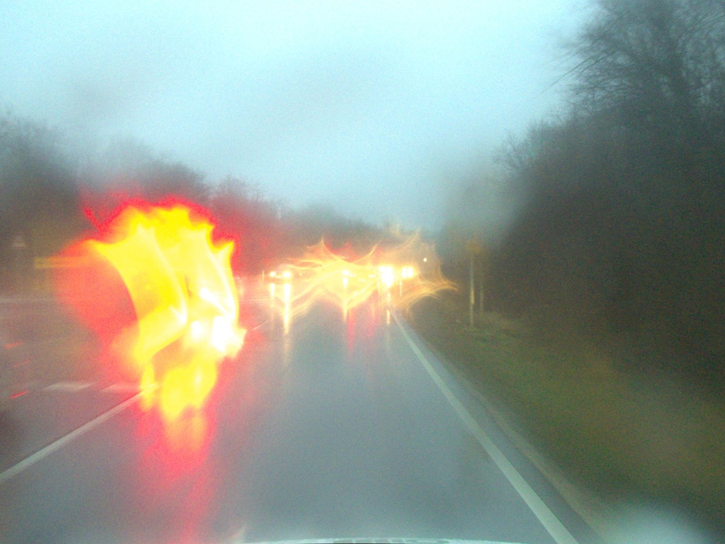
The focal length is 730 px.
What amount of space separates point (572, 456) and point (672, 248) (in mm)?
11256

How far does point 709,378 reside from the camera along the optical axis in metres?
14.3

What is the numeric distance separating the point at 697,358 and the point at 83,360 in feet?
85.0

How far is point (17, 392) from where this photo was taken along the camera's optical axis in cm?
720

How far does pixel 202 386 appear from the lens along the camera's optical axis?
17.4 meters

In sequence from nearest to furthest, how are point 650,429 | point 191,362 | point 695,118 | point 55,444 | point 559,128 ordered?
point 55,444, point 650,429, point 695,118, point 191,362, point 559,128

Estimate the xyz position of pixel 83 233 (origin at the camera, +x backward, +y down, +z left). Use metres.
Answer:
(-32.40, -1.62, 12.43)

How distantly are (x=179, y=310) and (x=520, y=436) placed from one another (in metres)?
11.8

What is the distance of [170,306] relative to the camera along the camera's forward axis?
1745cm

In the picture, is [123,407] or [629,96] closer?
[123,407]

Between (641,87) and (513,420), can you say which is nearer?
(513,420)

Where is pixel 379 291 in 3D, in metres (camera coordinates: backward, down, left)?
(-41.74, 1.07, -0.98)

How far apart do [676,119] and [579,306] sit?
7276mm

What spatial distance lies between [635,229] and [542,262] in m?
4.76

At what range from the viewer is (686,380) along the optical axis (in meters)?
13.3

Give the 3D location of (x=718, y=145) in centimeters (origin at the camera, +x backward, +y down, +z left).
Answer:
(-1510, -248, -731)

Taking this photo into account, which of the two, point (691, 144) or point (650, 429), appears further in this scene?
point (691, 144)

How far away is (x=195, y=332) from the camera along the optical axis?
57.1 feet

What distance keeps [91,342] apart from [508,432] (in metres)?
28.3

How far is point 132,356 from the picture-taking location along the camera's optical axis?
1749cm

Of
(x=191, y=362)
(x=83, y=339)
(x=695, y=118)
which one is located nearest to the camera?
(x=695, y=118)

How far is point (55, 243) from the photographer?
32.1 metres

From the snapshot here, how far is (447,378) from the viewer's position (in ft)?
34.2
